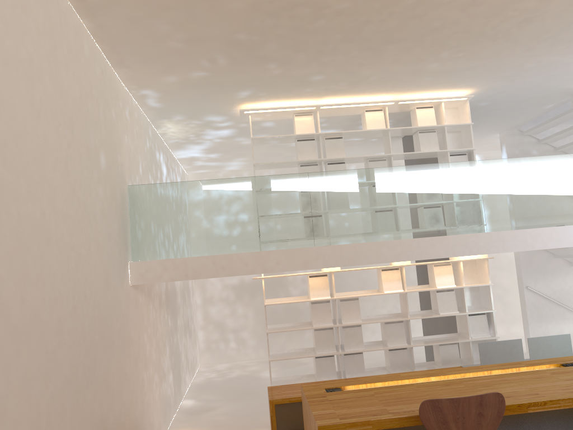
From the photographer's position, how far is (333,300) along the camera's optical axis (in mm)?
6196

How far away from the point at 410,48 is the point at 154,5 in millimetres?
2494

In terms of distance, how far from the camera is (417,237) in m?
5.12

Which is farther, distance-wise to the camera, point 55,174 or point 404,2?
point 404,2

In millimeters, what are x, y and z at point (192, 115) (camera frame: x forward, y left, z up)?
(6366, 1210, 1281)

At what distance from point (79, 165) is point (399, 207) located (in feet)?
10.2

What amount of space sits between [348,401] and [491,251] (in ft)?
10.3

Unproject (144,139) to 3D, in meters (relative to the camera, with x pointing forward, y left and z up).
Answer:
(6.05, 1.73, 0.92)

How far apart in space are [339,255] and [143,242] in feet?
6.41

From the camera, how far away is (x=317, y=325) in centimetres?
608

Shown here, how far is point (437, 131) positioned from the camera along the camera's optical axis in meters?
6.65

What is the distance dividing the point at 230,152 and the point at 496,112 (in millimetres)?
4340

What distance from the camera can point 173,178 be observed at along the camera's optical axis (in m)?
8.30

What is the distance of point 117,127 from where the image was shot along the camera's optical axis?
477 cm

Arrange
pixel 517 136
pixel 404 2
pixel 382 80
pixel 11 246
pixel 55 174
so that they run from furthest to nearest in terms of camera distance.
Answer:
pixel 517 136 > pixel 382 80 > pixel 404 2 > pixel 55 174 > pixel 11 246

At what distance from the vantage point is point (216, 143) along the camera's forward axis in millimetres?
7917

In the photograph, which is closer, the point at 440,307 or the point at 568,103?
the point at 440,307

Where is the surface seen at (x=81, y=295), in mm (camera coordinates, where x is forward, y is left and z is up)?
(3399, 1405, -550)

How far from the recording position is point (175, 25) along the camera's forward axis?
4126 millimetres

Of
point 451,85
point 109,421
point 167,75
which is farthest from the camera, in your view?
point 451,85

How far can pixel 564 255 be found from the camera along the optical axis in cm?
830

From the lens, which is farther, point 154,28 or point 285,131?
point 285,131

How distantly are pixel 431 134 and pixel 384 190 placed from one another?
1.77m
